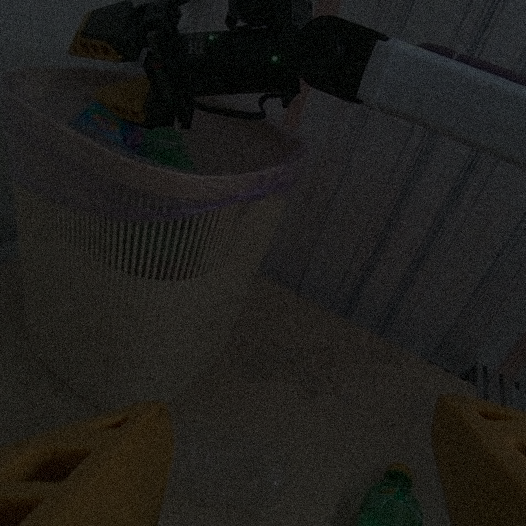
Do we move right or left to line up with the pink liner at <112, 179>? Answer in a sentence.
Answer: It's left for the pink liner at <112, 179>.
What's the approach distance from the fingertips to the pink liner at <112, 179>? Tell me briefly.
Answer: Roughly 231 mm.
